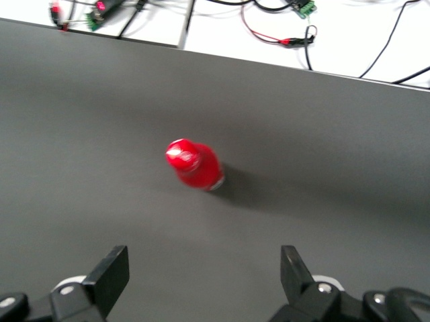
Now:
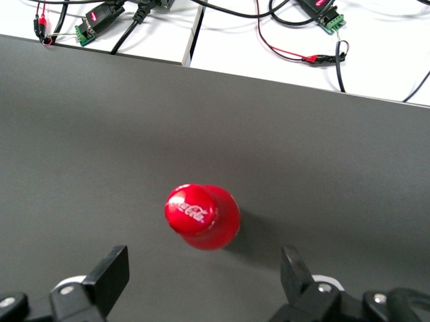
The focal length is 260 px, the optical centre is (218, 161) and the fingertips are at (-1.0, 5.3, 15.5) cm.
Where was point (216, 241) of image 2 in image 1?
[204, 186]
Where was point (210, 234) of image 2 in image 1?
[200, 181]
